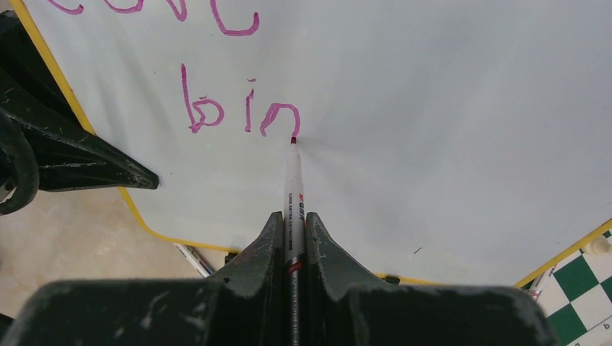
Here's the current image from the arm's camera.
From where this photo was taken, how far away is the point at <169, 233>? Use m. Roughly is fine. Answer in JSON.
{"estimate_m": 0.29}

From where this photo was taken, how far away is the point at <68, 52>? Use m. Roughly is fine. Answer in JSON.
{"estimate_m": 0.16}

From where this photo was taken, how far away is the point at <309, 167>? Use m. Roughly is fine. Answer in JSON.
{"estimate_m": 0.20}

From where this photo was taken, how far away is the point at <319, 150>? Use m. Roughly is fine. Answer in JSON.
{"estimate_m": 0.19}

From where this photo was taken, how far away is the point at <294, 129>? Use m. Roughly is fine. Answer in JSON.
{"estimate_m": 0.18}

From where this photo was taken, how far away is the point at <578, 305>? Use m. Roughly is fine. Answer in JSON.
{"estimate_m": 0.33}

